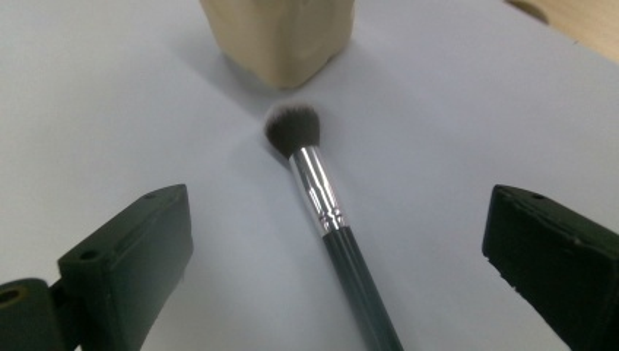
farther target (the point at [387, 18], the point at [375, 329]): The point at [387, 18]
nearest pick (the point at [189, 81], the point at [142, 287]): The point at [142, 287]
camera range to the point at [332, 104]: 0.22 metres
the point at [323, 56] to the point at [189, 81] dist: 0.10 metres
depth order the point at [554, 269] vs the point at [323, 56] - farther: The point at [323, 56]
distance between the point at [142, 287] and the point at [554, 269]: 0.09 metres
